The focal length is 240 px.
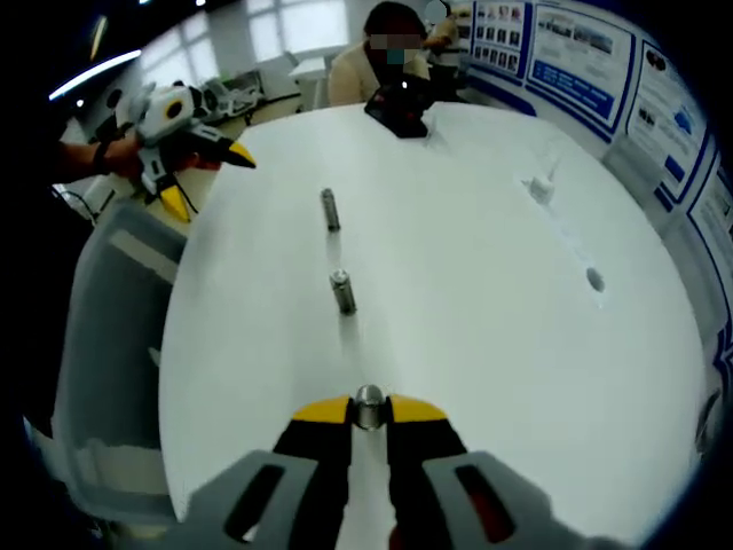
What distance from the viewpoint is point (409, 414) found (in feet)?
0.28

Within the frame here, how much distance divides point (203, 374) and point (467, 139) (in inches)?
24.26

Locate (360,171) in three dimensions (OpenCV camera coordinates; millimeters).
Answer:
(-16, -182, 358)

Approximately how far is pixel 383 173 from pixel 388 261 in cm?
17.6

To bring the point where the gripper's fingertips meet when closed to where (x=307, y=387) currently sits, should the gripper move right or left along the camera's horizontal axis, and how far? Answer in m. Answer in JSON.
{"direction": "left", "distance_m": 0.059}

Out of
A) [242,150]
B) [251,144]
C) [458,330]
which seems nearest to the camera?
[458,330]

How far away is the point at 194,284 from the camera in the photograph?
0.26 metres

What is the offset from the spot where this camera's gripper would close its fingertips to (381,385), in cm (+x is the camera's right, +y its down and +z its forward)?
(0.6, 2.5, 6.8)

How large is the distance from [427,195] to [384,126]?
0.904 ft

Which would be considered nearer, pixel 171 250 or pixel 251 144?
pixel 171 250

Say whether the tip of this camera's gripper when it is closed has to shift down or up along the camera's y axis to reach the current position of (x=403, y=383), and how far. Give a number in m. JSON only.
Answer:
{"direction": "down", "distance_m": 0.024}

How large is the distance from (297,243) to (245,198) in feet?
0.53

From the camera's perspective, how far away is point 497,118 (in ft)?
1.77

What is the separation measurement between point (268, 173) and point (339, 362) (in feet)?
1.18

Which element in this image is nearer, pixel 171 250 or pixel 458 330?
pixel 458 330

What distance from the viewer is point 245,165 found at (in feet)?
0.84

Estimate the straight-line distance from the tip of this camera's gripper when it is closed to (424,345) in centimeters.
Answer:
9.6

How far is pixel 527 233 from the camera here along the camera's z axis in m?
0.28

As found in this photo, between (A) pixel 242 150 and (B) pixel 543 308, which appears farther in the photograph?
(A) pixel 242 150

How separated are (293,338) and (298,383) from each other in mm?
44

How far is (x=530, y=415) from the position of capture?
0.16 m

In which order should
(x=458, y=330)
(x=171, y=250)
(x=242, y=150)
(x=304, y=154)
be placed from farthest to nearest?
(x=304, y=154) → (x=171, y=250) → (x=242, y=150) → (x=458, y=330)

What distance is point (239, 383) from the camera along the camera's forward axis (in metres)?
0.19

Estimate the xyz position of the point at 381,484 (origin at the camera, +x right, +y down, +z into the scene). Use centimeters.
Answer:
(1.0, 16.4, 14.7)

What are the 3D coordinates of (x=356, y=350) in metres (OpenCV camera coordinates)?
(-0.012, 0.059, 0.211)

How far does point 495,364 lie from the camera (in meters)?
0.20

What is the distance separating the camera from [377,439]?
0.553 ft
